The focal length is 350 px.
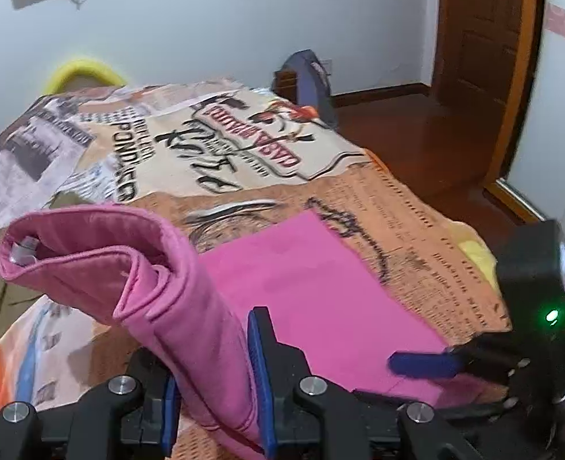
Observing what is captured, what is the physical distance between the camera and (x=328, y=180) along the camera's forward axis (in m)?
0.497

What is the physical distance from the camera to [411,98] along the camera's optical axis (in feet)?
7.138

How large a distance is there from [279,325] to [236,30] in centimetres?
155.3

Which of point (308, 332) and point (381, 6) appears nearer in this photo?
point (308, 332)

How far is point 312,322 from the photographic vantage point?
0.927ft

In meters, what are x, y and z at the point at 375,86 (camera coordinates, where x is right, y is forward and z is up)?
(0.624, 2.077, 0.898)

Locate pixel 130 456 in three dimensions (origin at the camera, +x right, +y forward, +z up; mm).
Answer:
(-31, 61, -51)

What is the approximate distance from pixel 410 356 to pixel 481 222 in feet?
4.227

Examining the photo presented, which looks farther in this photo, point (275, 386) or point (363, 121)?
point (363, 121)

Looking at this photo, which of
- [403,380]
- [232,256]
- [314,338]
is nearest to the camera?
[403,380]

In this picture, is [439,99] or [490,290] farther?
[439,99]

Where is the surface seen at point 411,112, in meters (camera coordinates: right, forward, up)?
(0.827, 2.014, 0.713)

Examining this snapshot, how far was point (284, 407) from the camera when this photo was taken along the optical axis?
0.075 meters

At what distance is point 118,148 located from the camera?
596mm

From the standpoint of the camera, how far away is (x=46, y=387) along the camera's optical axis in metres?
0.216

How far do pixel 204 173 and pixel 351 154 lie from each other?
23.2 centimetres

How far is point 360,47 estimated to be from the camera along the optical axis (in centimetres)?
183.9

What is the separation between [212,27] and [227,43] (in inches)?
4.37

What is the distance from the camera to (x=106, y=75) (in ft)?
4.119

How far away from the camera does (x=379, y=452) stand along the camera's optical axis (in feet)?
0.220

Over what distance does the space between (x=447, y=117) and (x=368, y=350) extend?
2134 millimetres

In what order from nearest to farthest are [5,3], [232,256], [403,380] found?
[403,380] < [232,256] < [5,3]

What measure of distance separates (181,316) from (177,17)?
5.166ft
